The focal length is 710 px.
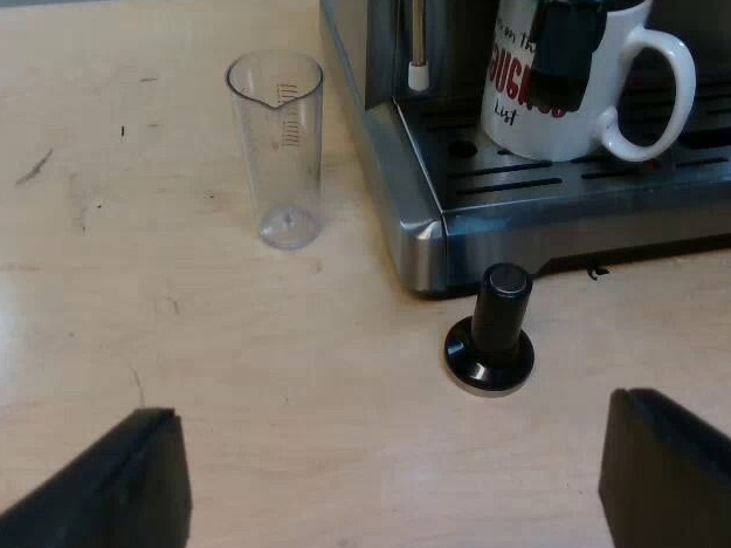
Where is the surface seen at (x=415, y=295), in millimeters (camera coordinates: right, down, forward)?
(31, 13, 430)

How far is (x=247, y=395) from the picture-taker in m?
0.38

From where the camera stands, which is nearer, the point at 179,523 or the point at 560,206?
the point at 179,523

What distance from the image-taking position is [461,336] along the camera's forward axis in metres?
0.39

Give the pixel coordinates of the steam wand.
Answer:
(418, 40)

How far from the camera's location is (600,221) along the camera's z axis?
0.41m

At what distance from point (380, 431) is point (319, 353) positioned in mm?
60

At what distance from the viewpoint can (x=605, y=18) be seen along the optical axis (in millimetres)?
276

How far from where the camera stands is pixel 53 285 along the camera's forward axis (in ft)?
1.41

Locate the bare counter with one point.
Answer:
(164, 344)

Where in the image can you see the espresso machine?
(386, 169)

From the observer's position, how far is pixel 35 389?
378 millimetres

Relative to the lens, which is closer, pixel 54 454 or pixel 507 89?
pixel 54 454

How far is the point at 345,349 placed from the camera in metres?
0.40

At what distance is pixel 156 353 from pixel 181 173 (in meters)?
0.15

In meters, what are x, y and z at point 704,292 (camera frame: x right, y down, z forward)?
(0.209, 0.011, 0.439)

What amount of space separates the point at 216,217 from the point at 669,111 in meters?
0.31

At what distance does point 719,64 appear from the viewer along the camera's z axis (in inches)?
19.94

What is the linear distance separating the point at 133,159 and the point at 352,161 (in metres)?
0.15
